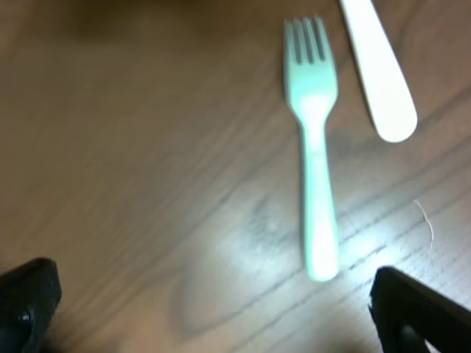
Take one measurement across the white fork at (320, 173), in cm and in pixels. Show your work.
True size ≈ 16.1 cm
Opposite edges: (304, 18), (332, 277)
Apparent size = √((332 - 304)² + (277 - 18)²) = 261 px
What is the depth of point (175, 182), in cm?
21.5
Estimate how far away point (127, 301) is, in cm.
24.4
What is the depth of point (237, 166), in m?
0.208
